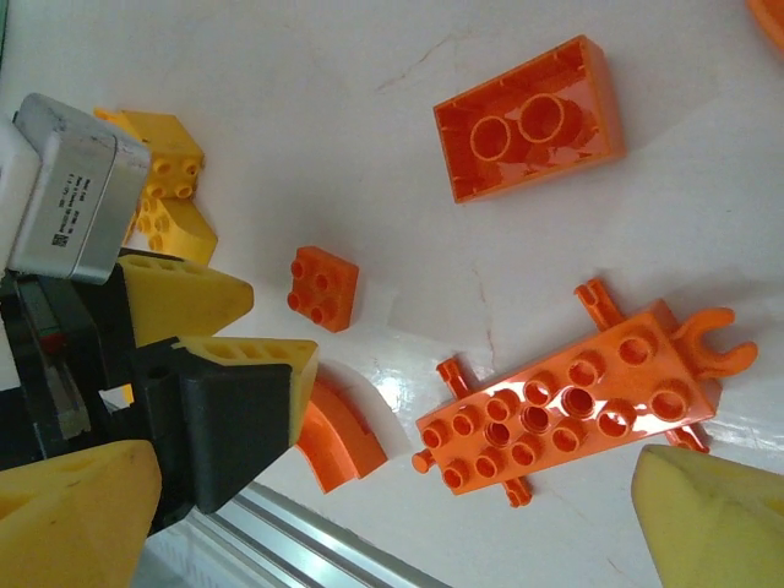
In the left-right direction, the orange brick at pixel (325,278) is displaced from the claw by 32 mm left.
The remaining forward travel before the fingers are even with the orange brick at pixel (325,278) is 127 mm.
